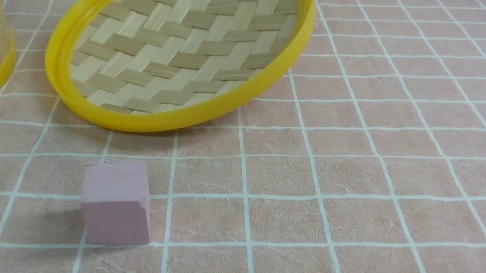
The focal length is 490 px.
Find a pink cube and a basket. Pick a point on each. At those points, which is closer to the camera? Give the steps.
Pink cube: at (116, 181), depth ≈ 27.2 cm
Basket: at (162, 57), depth ≈ 41.5 cm
Compare the depths: 27.2 < 41.5
Closer to the camera: pink cube
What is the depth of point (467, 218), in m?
0.307
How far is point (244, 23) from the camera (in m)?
0.407
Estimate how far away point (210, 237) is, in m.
0.290
